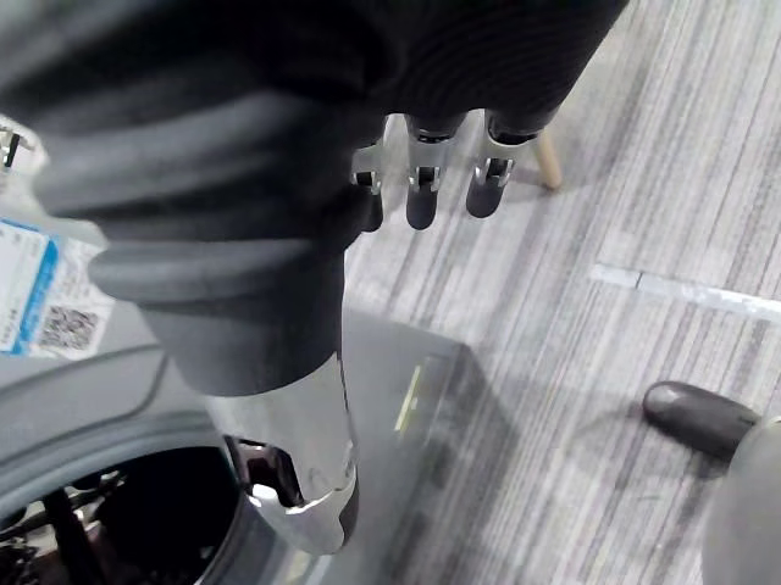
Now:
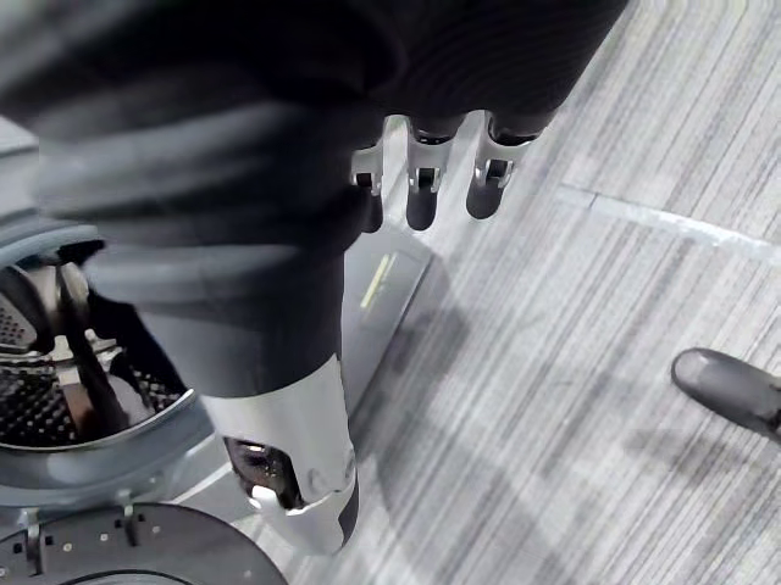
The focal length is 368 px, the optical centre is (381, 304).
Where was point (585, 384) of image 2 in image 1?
[674, 498]
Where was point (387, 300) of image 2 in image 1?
[420, 409]
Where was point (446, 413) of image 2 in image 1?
[506, 538]
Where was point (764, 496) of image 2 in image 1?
out of view
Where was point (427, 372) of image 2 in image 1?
[474, 486]
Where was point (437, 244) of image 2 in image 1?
[462, 330]
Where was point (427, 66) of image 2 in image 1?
on the gripper
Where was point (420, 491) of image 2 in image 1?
out of view
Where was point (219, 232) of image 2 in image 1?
on the gripper
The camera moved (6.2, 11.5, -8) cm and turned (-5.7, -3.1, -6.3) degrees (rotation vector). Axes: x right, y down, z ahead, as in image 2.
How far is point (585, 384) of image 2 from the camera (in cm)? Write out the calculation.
Match in image 1: (674, 498)
Lens distortion: small
Without the rotation = (674, 498) rotated by (5.7, 3.1, 6.3) degrees = (670, 492)
Shift in y = 492 - 384 = 108 px
Pixels from centre = 492 - 304 = 188 px
Depth = (focal length * move down - pixels from centre * move ahead) / shift = (368 * 11.5 - 188 * (-8)) / 108 = (4232 - (-1504)) / 108 = 5736 / 108 = 53.1 cm
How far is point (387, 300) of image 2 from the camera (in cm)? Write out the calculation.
Match in image 1: (420, 409)
Lens distortion: small
Without the rotation = (420, 409) rotated by (5.7, 3.1, 6.3) degrees = (429, 376)
Shift in y = 376 - 300 = 76 px
Pixels from centre = 376 - 304 = 72 px
Depth = (focal length * move down - pixels from centre * move ahead) / shift = (368 * 11.5 - 72 * (-8)) / 76 = (4232 - (-576)) / 76 = 4808 / 76 = 63.3 cm
